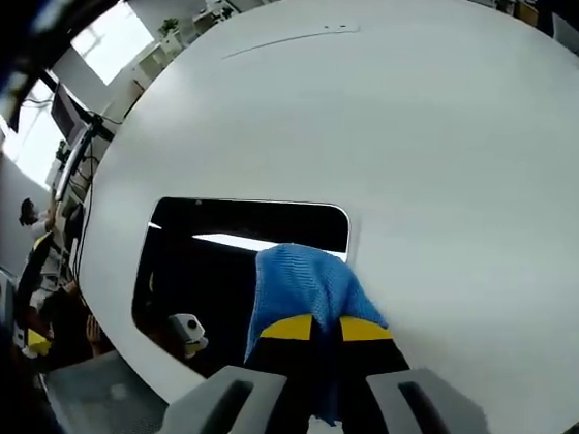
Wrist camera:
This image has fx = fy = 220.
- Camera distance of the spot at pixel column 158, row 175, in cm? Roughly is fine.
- That's 25 centimeters.
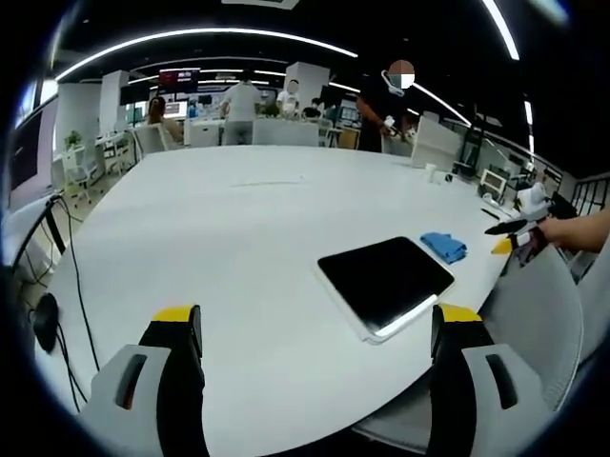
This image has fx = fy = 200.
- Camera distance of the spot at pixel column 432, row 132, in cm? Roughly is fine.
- That's 120 centimeters.
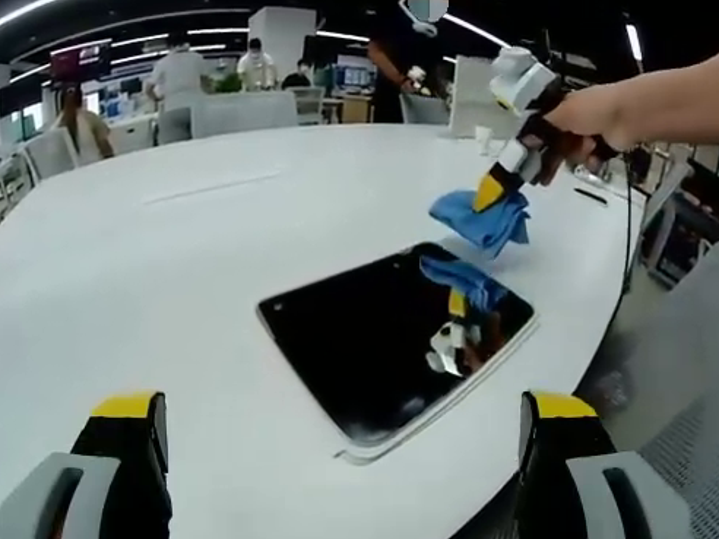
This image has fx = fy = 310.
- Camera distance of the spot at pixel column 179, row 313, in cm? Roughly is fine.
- That's 25 centimeters.
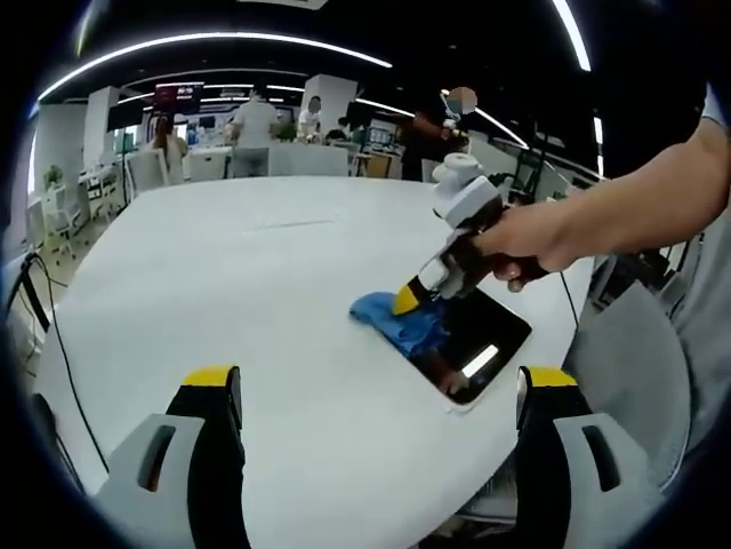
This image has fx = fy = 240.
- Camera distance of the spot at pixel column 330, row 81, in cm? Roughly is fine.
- That's 366 centimeters.
